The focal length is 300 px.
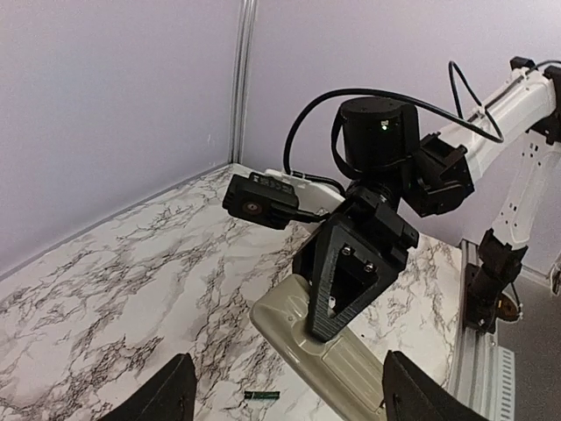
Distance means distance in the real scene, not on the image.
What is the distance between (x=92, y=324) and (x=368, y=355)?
1.260 feet

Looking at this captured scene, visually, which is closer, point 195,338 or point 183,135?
point 195,338

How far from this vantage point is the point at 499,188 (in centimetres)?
58.8

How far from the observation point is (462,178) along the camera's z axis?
0.268 m

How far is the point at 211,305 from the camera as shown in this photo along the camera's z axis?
0.427 meters

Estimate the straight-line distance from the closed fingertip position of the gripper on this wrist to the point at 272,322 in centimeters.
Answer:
8.6

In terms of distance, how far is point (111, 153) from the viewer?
564 millimetres

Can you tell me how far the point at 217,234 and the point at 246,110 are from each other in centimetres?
46.7

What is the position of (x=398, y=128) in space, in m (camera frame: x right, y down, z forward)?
(0.099, -0.077, 0.239)

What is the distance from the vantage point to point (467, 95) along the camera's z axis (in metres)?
0.538

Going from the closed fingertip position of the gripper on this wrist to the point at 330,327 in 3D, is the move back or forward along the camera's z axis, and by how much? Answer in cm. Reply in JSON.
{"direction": "forward", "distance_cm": 8.6}

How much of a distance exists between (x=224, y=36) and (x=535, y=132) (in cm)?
76.8

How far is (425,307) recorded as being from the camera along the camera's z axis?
470 mm

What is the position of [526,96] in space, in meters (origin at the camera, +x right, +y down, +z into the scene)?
(0.277, -0.139, 0.243)

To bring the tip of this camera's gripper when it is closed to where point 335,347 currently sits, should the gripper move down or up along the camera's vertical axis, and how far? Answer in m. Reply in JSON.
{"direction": "down", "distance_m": 0.033}

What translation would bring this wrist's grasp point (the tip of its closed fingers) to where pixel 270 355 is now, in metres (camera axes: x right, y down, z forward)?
(-0.022, 0.133, 0.275)

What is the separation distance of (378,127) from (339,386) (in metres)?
0.202

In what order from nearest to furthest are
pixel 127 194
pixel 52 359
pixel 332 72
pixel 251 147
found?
1. pixel 52 359
2. pixel 127 194
3. pixel 332 72
4. pixel 251 147

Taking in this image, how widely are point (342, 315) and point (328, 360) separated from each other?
3.2 cm

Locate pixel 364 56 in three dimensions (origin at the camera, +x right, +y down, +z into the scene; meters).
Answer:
(0.192, -0.392, 0.637)

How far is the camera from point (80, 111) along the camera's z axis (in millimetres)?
461

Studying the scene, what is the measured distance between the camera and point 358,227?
212 mm

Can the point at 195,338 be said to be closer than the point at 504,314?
Yes

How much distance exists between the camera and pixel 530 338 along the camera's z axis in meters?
0.401

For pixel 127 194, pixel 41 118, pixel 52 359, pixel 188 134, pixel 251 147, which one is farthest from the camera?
pixel 251 147

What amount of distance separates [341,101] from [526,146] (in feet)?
1.558

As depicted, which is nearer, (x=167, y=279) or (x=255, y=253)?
(x=167, y=279)
